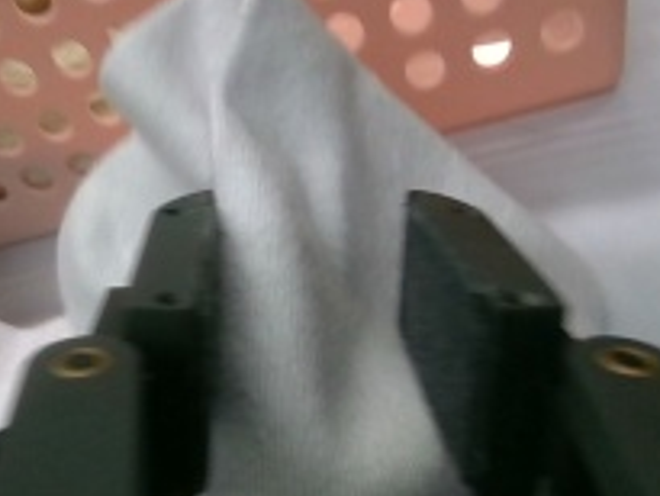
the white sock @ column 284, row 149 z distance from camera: 106 mm.
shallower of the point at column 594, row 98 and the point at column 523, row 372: The point at column 523, row 372.
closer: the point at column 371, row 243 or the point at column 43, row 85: The point at column 371, row 243.
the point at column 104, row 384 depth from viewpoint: 65 mm.
